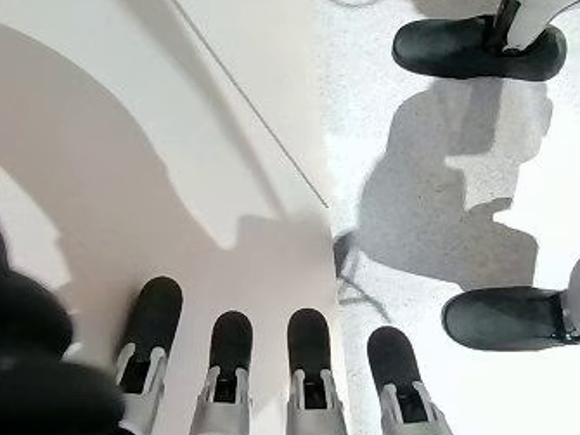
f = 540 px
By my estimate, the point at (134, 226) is 17 centimeters from the camera.
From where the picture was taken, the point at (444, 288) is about 62 centimeters away.
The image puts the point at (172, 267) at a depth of 19 centimeters.
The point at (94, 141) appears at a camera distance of 15 centimeters.
